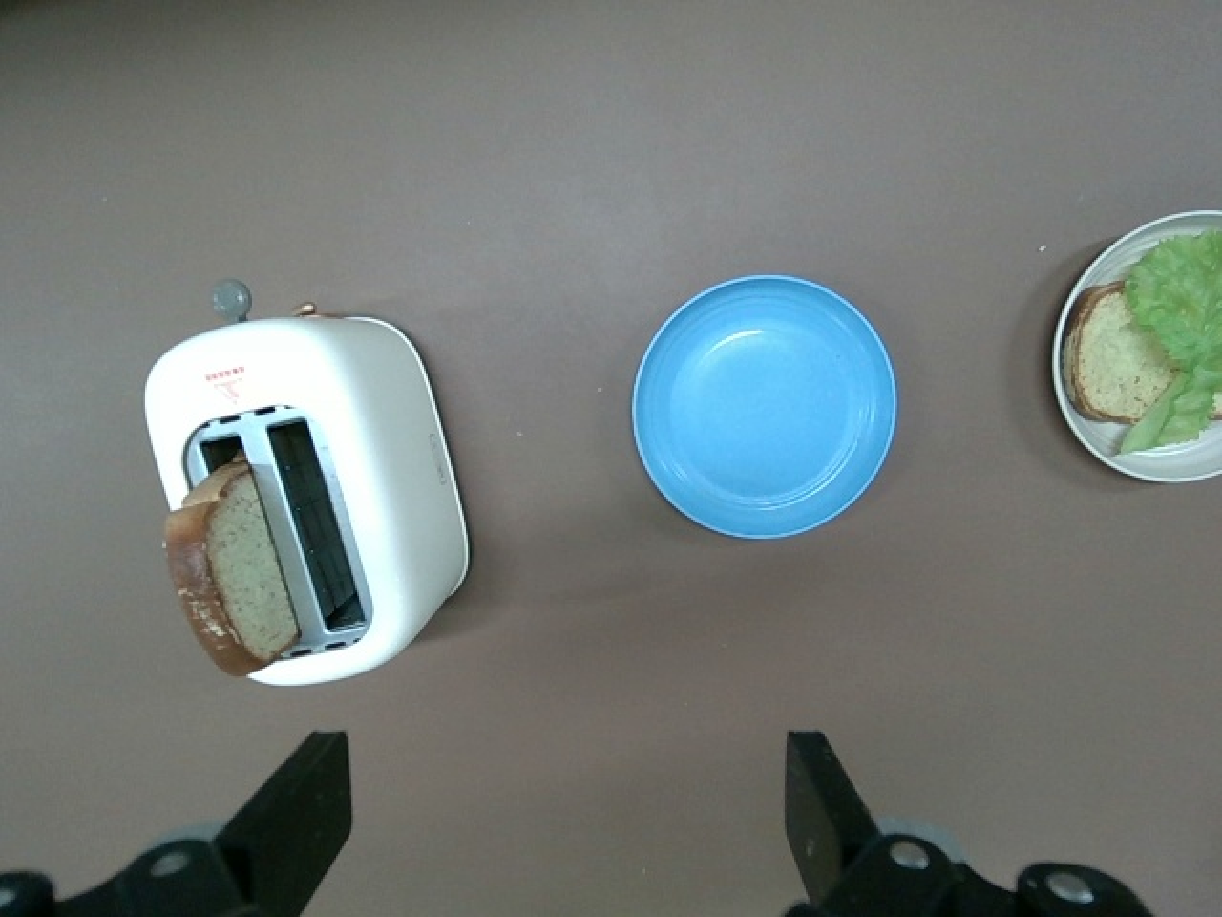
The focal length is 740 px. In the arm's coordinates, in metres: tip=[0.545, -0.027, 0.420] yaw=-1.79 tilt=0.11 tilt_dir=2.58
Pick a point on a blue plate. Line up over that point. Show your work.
Blue plate: at (764, 405)
Spot straight below the gripper: (624, 441)
Offset right in the picture ≈ 0.110 m
Offset up in the picture ≈ 0.028 m
Picture right, in the arm's axes = (cos(yaw), sin(yaw)) = (cos(-1.79), sin(-1.79)) = (-0.217, -0.976)
Picture up, in the arm's axes = (-sin(yaw), cos(yaw)) = (0.976, -0.217)
Move = offset right × picture right + offset up × picture up = 0.110 × (-0.217, -0.976) + 0.028 × (0.976, -0.217) = (0.003, -0.113) m
Goal = tip + move = (0.545, -0.027) + (0.003, -0.113) = (0.548, -0.140) m
Length of the move = √(0.003² + (-0.113)²) = 0.113 m
Lined up before the move (within 0.02 m)? 0.113 ≥ 0.02, so no
